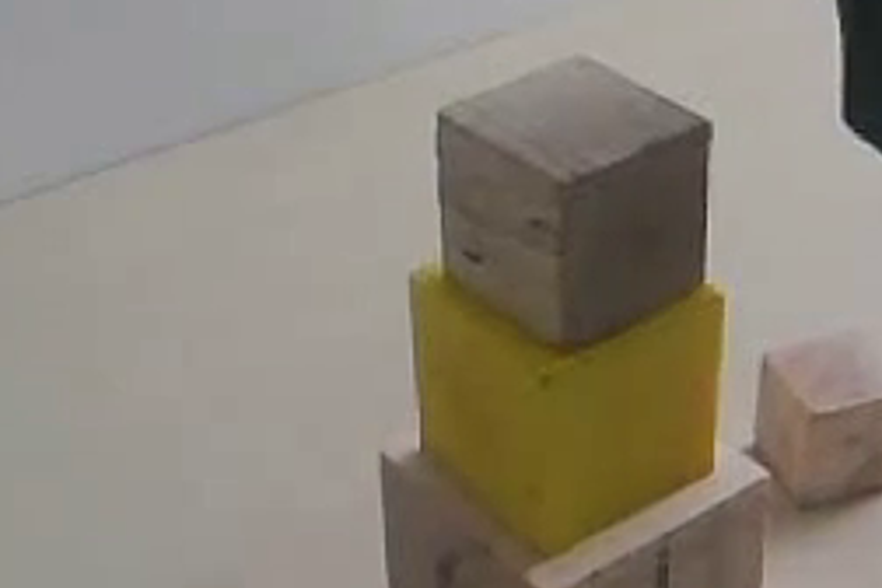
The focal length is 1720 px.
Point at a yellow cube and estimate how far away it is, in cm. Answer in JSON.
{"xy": [561, 439], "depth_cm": 43.2}
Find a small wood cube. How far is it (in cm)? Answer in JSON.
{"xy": [568, 169], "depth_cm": 40.3}
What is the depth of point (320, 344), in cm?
66.6
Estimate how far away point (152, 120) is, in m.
0.782
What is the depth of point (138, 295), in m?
0.694
